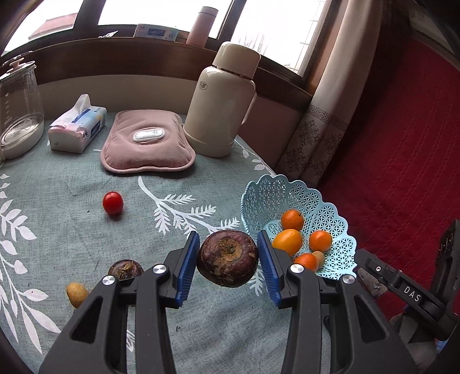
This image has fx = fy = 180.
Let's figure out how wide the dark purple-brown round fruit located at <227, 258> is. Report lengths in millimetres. 37 mm
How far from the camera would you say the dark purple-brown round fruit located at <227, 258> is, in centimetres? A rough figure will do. 10 cm
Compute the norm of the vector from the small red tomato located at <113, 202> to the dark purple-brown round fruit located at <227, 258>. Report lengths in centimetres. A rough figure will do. 17 cm
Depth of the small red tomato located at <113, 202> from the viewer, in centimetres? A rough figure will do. 19 cm
